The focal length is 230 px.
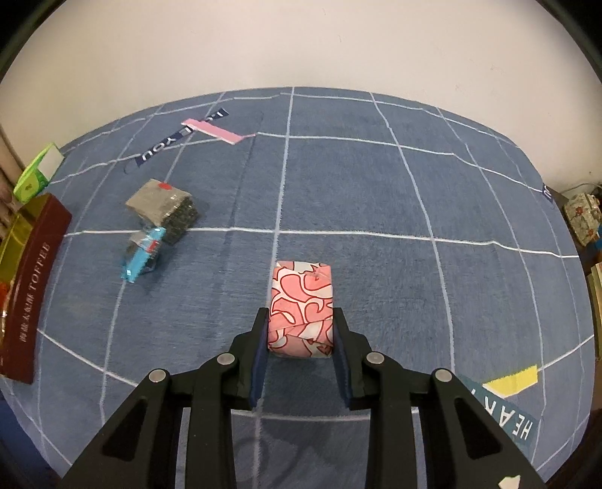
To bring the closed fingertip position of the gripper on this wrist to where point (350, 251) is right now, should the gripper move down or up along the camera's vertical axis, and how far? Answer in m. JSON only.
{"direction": "up", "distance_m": 0.039}

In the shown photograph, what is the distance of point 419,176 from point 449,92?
25.7 centimetres

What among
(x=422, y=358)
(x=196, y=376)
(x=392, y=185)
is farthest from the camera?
(x=392, y=185)

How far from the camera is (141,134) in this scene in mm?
261

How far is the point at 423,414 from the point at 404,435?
0.026m

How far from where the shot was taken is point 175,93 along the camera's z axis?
302 millimetres

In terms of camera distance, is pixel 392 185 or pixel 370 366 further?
pixel 392 185

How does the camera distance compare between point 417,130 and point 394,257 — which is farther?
point 417,130

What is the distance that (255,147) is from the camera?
0.721ft

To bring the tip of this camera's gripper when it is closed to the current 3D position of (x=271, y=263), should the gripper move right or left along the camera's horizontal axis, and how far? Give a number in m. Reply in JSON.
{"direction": "left", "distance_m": 0.021}

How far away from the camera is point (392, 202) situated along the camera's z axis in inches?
7.20

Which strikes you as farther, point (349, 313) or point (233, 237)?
point (233, 237)

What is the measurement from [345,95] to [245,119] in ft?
0.522

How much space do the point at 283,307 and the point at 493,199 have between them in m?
0.259

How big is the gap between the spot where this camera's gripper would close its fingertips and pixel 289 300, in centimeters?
2.6

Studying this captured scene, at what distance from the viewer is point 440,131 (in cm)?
25.1

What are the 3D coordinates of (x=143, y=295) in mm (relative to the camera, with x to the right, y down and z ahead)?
(-117, 30, 144)

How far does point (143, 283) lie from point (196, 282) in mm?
48

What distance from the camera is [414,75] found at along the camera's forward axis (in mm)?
258

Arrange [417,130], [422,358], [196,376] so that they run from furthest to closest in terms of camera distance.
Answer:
1. [417,130]
2. [422,358]
3. [196,376]

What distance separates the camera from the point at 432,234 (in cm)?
16.8

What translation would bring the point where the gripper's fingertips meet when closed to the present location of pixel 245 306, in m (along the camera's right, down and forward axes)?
(-0.036, -0.004, 0.013)

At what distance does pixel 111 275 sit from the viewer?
0.151 meters

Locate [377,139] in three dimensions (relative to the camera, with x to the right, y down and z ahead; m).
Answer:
(0.088, -0.131, 0.228)

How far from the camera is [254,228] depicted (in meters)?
0.171

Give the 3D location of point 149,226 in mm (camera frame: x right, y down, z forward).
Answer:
(-112, -22, 145)
